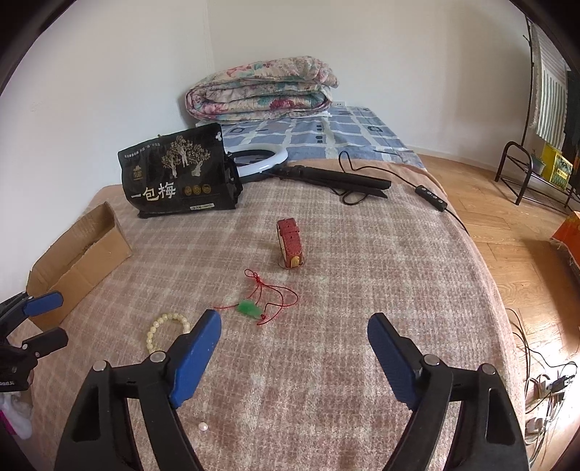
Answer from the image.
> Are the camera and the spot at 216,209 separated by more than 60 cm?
no
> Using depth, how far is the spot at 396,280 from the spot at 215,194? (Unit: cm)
30.0
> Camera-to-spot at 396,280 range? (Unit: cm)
23.8
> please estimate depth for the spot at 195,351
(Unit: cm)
7.5
